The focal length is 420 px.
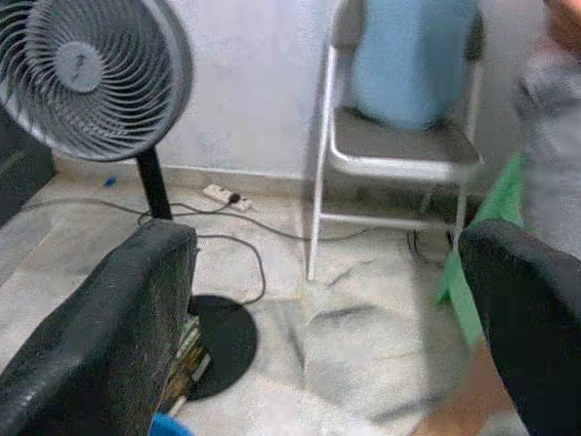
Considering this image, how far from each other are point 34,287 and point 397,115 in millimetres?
1008

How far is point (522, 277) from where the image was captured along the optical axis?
0.250 ft

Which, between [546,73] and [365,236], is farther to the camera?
[365,236]

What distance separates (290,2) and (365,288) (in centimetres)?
78.1

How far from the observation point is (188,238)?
0.091 m

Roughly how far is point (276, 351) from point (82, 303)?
0.919 meters

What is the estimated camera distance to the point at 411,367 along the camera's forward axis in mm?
913

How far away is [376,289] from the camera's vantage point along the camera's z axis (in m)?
1.085

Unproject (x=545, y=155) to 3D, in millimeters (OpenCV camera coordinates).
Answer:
(333, -82, 538)

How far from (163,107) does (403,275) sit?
81.0 cm

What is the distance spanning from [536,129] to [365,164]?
382mm

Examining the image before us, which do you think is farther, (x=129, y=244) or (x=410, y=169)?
(x=410, y=169)

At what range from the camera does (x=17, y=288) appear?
3.475 ft

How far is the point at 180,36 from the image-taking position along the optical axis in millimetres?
525

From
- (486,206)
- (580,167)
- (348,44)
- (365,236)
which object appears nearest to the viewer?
(580,167)

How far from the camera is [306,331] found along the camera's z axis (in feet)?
3.212

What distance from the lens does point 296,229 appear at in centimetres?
127.1

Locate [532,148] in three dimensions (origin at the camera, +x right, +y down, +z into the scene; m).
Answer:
(0.333, -0.096, 0.569)

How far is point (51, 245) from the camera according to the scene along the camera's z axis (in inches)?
46.72

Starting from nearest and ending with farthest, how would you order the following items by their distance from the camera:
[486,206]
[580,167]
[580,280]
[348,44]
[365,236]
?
[580,280] → [580,167] → [486,206] → [348,44] → [365,236]

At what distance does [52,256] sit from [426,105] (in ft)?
3.495

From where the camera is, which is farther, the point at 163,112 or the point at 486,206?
the point at 486,206

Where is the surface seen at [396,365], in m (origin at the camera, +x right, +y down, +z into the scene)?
(0.230, 0.323, 0.917)
